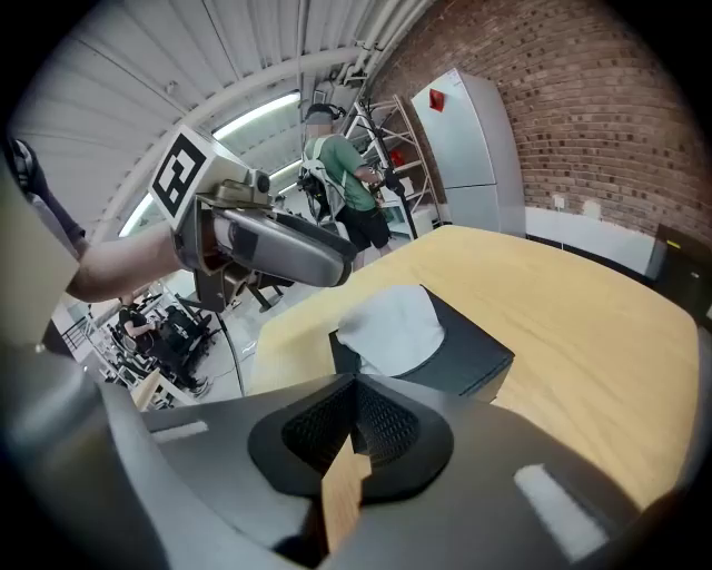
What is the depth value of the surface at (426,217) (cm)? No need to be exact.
200 cm.
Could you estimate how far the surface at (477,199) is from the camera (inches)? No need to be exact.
42 in.
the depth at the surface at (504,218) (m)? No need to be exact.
1.00 m.
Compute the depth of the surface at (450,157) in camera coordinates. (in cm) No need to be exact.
104 cm.
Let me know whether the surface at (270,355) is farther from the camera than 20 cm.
Yep.
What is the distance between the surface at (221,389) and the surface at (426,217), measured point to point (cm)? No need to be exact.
335 cm.
